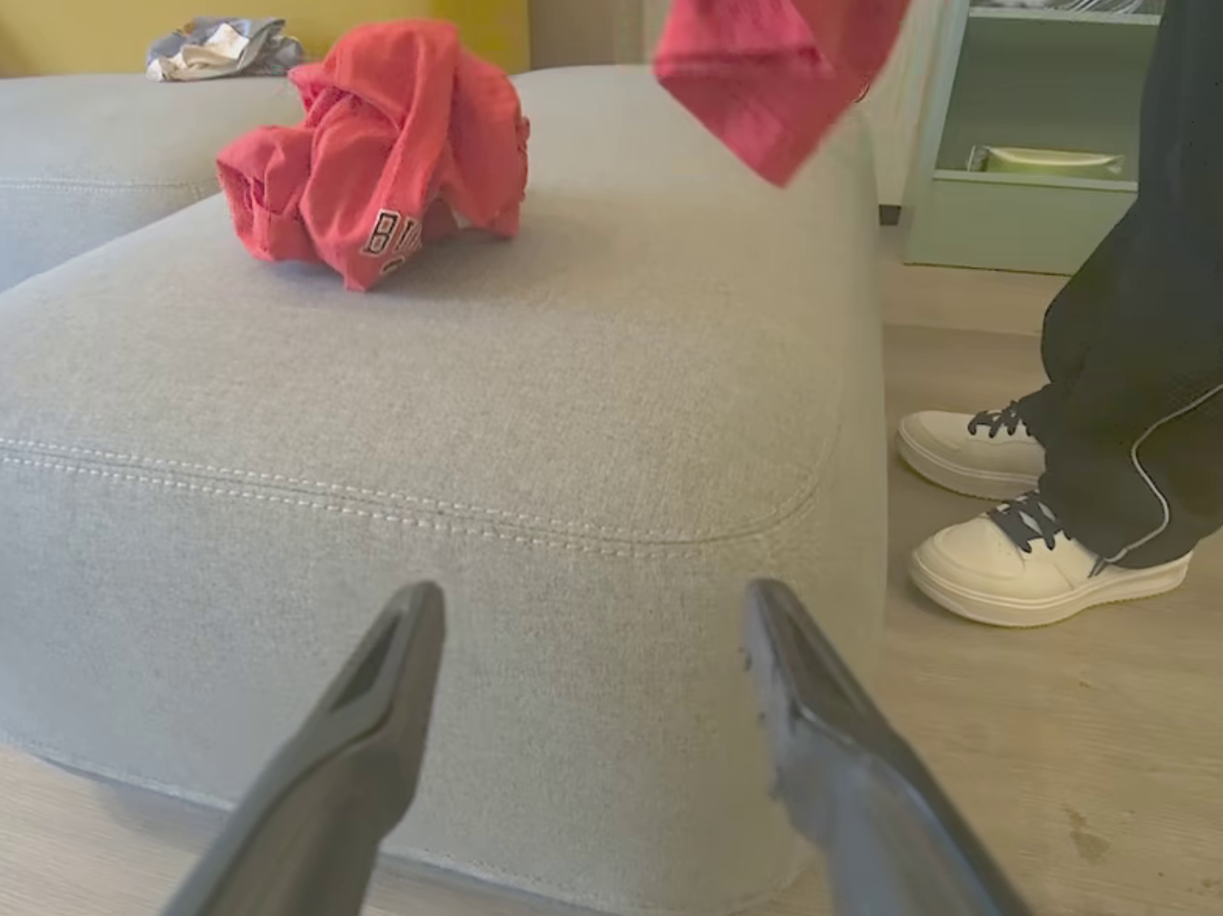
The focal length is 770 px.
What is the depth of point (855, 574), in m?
0.333
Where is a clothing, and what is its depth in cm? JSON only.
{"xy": [395, 167], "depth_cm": 34.2}
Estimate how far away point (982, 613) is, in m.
0.712
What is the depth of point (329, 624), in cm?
32.1
